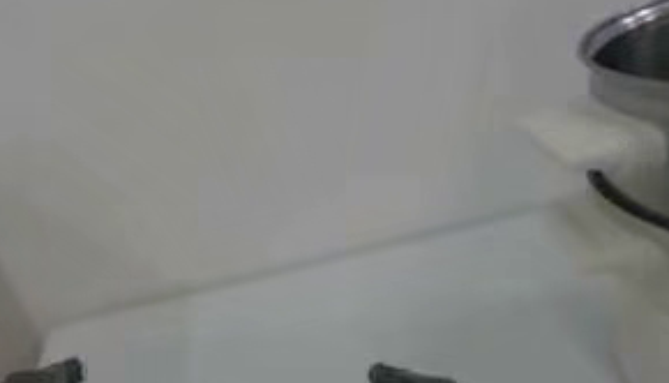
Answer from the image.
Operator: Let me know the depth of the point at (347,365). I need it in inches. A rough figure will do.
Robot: 23 in
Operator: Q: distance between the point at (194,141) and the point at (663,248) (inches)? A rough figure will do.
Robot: 17 in
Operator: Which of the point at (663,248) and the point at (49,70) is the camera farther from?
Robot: the point at (49,70)
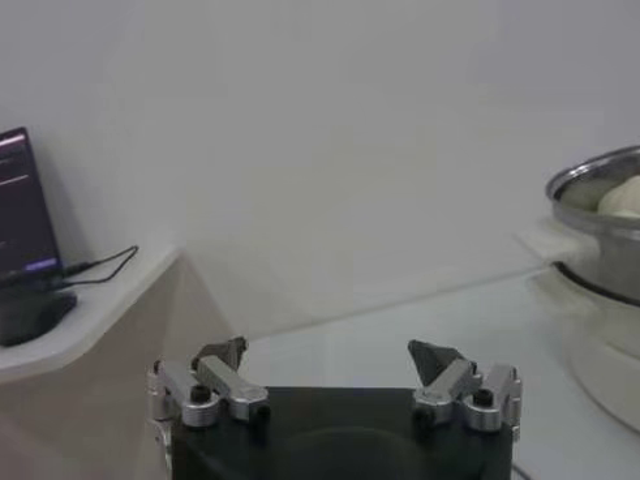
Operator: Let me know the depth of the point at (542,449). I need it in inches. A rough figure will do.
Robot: 16 in
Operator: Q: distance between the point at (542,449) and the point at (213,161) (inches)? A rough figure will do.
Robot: 23 in
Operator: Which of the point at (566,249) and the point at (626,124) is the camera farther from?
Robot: the point at (626,124)
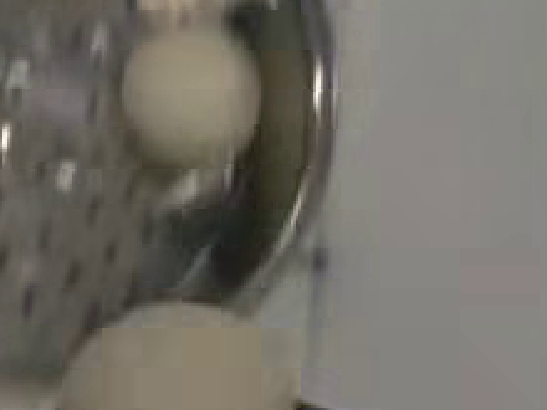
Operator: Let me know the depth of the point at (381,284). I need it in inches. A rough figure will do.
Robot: 25 in
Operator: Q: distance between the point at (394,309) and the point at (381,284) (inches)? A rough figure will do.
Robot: 1 in
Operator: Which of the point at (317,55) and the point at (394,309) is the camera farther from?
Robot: the point at (394,309)
